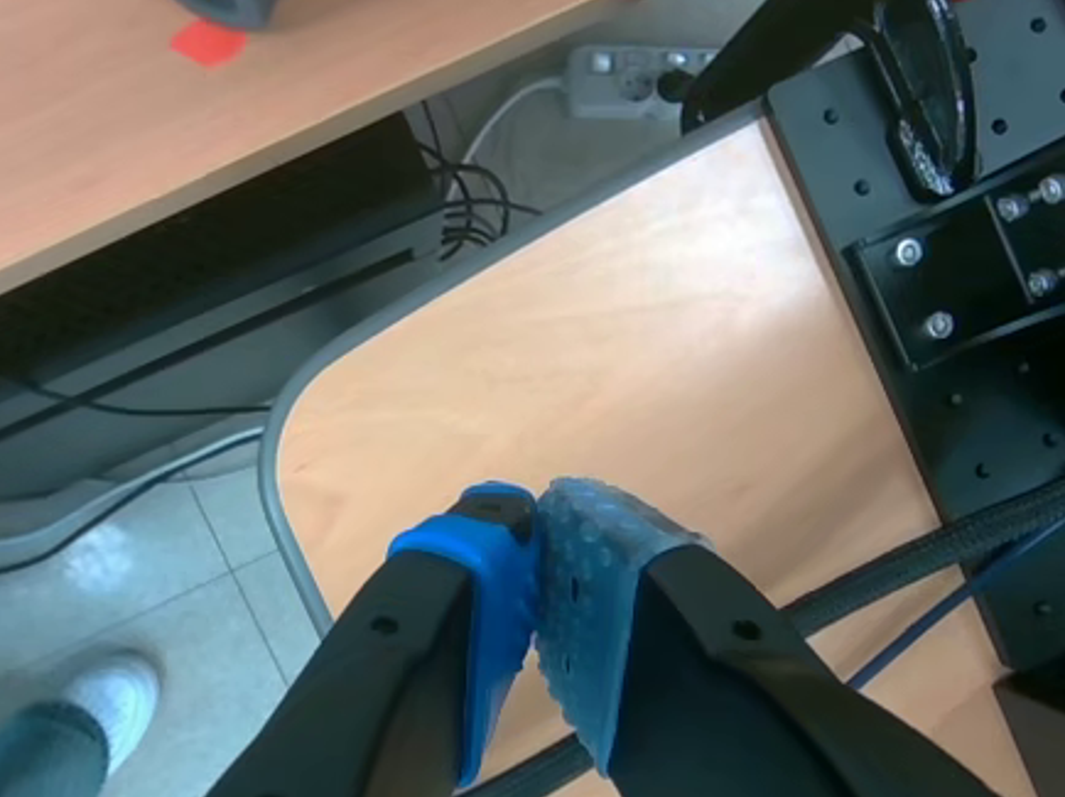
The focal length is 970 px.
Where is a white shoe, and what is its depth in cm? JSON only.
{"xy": [116, 692], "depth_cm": 104.4}
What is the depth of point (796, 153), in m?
0.371
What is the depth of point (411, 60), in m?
0.384
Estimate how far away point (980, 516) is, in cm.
34.3
